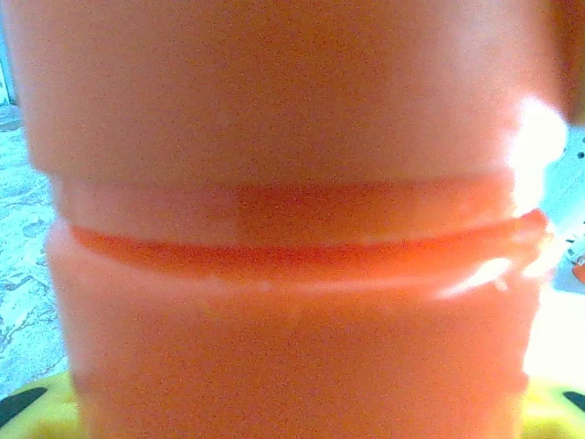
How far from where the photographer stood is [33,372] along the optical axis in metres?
0.329

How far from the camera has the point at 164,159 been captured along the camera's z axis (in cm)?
5.1

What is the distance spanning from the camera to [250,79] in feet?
0.150

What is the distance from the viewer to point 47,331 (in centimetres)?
35.8

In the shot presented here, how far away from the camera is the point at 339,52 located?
0.146ft

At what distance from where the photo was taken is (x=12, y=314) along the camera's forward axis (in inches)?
14.16

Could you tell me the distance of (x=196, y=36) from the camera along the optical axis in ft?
0.151

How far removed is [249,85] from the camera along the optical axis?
0.046 m
